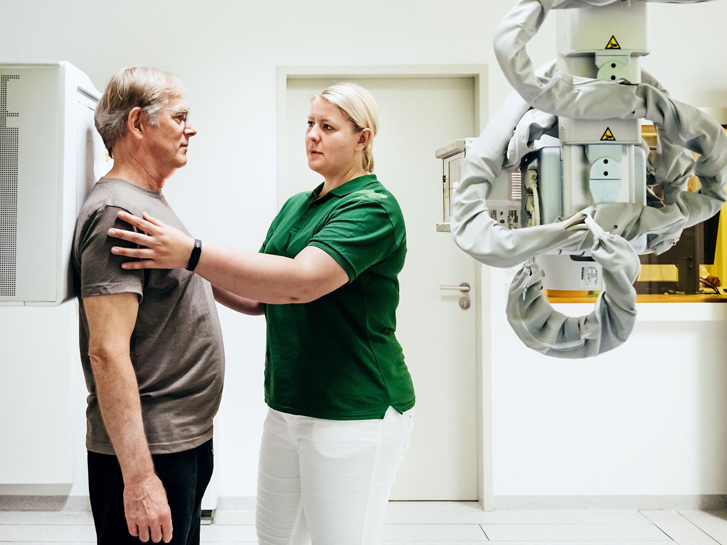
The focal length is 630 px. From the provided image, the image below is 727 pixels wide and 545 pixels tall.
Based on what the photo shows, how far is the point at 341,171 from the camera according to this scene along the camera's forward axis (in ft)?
4.83

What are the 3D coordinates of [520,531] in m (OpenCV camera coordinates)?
(0.67, 1.10, 2.68)

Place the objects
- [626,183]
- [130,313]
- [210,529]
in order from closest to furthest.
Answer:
[626,183] < [130,313] < [210,529]

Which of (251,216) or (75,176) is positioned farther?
(251,216)

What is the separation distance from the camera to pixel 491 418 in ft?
9.50

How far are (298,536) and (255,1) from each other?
7.58ft

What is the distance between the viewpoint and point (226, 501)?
288cm

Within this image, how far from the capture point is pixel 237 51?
285cm

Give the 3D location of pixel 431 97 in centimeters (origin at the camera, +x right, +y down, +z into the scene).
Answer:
(32, -82, 295)

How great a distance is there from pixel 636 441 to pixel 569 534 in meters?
0.58

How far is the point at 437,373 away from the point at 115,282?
2096 millimetres

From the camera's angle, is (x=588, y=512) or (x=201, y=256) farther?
(x=588, y=512)

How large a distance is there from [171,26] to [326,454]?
2.25 metres

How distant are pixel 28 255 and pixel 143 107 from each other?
1.17 ft

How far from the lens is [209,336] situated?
1297mm

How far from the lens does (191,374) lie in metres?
1.25

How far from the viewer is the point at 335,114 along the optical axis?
4.70 feet

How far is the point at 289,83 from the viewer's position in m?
2.93

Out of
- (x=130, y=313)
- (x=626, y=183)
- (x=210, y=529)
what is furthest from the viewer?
(x=210, y=529)

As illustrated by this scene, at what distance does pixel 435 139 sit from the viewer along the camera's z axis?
296cm

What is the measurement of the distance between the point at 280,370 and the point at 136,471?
388 mm

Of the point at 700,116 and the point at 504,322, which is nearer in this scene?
the point at 700,116

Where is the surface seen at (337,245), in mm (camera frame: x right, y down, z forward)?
(-53, -54, 1264)
